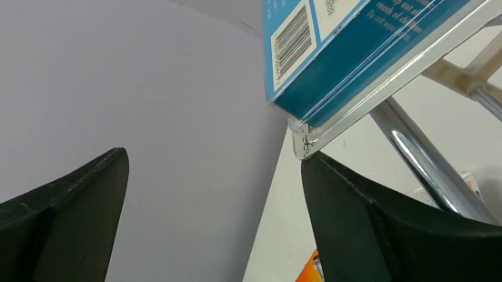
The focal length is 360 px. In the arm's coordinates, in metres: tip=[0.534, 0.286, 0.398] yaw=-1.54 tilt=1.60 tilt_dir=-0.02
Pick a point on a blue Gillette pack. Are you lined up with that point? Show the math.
Blue Gillette pack: at (345, 5)
Going straight down, the gripper lands at: (216, 151)
Gap right in the picture ≈ 0.076 m
Gap up in the picture ≈ 0.006 m
Picture right, in the arm's axes = (cos(yaw), sin(yaw)) = (cos(-1.54), sin(-1.54)) = (0.031, -1.000)
Picture up, in the arm's axes = (-sin(yaw), cos(yaw)) = (1.000, 0.031)
Move = gap right · picture right + gap up · picture up = 0.076 · (0.031, -1.000) + 0.006 · (1.000, 0.031) = (0.008, -0.076) m
New position = tip + move = (0.534, 0.286) + (0.008, -0.076) = (0.542, 0.210) m
Length of the move = √(0.008² + (-0.076)²) = 0.076 m
Lined up (within 0.02 m)? 0.076 ≥ 0.02, so no
